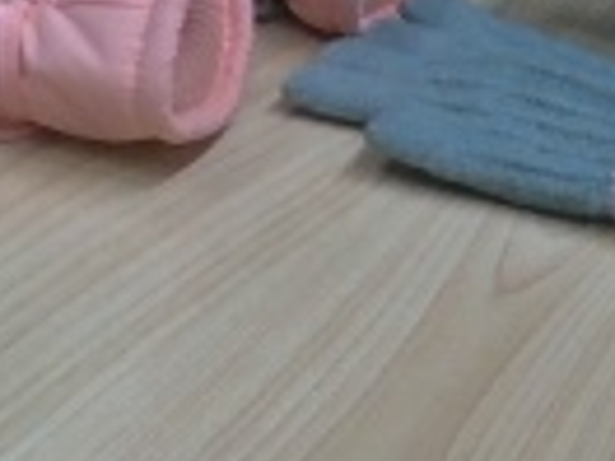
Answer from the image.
Operator: I'm wondering how far the surface at 44,20 is from the surface at 449,207.
Robot: 11.0 centimeters
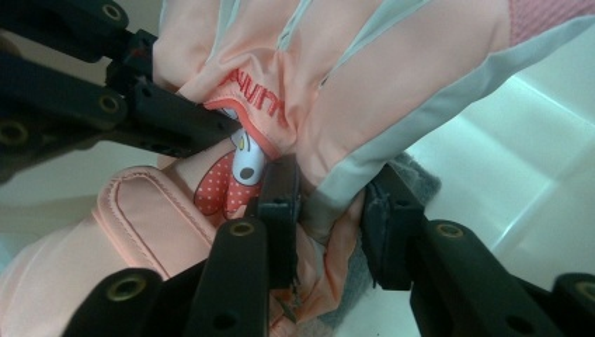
Operator: I'm wondering how far the surface at 132,296 is from the surface at 585,202.
Robot: 24.0 centimeters
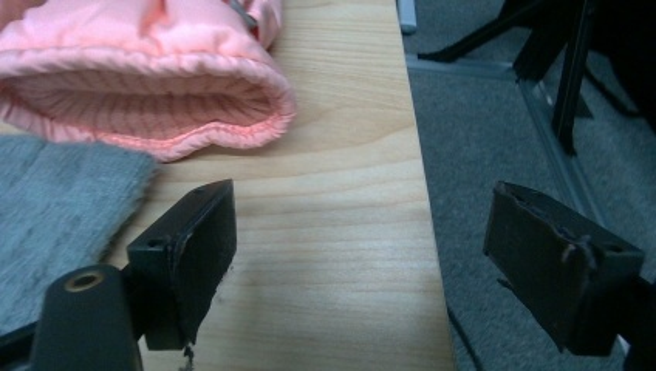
Operator: I'm wondering how far the surface at 45,277 is from the surface at 536,44.
Robot: 135.3 centimeters
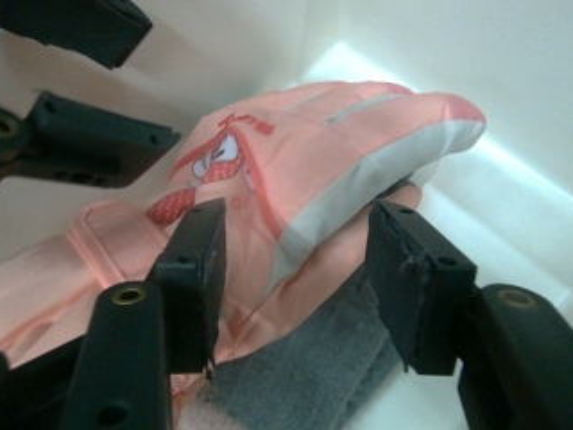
Operator: I'm wondering how far the surface at 464,343 is from the surface at 179,199.
Robot: 9.0 centimeters
